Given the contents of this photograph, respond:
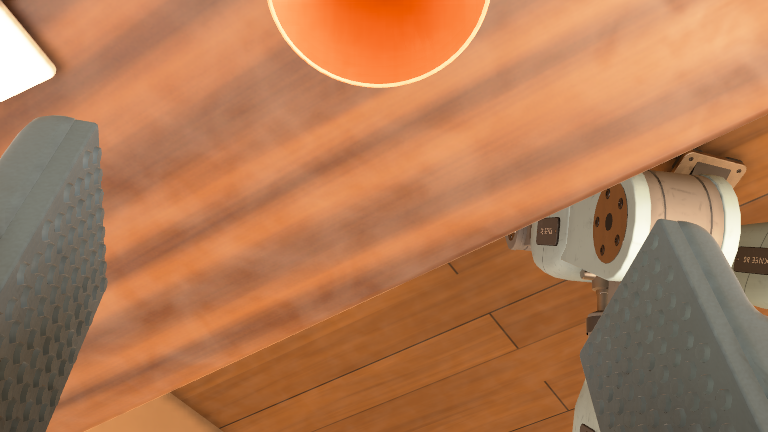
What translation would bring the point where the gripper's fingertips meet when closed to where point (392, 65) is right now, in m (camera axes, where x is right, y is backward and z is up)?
(0.006, -0.139, 0.064)

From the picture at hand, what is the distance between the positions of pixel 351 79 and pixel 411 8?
59 millimetres

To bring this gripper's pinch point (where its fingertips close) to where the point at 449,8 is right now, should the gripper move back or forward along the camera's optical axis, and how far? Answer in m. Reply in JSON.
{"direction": "forward", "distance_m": 0.146}

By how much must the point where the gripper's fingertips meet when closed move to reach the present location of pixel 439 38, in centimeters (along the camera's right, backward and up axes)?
(2.3, -13.9, 7.4)

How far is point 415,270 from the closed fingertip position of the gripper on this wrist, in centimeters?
32.9

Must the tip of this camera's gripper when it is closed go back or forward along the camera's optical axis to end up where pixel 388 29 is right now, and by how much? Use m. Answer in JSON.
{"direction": "forward", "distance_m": 0.161}

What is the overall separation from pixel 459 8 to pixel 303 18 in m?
0.059

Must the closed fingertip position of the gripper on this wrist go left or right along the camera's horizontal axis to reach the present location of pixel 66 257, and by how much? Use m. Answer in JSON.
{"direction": "left", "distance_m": 0.045}

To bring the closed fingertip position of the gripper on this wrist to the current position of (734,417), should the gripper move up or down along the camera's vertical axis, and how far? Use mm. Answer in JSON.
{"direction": "down", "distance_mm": 21}

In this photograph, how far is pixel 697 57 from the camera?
1.197ft

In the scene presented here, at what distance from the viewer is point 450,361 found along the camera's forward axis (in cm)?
165.8

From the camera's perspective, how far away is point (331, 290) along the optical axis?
469mm

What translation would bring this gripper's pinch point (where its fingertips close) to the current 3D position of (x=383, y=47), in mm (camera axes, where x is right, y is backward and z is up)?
(2, -150, 73)

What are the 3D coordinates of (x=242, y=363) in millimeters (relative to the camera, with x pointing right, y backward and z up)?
(-329, -1660, -342)

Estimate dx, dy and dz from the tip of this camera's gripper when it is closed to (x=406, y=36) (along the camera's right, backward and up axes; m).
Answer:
(0.011, -0.153, 0.078)

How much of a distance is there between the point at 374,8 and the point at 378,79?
5.7 cm

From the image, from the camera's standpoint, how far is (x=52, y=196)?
3.85 inches

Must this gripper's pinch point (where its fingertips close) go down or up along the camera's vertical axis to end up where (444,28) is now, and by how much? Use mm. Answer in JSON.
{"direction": "up", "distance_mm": 78}

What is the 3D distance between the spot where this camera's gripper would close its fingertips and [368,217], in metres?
0.299

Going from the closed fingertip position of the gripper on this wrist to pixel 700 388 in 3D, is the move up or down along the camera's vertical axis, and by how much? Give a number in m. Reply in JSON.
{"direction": "down", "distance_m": 0.018}
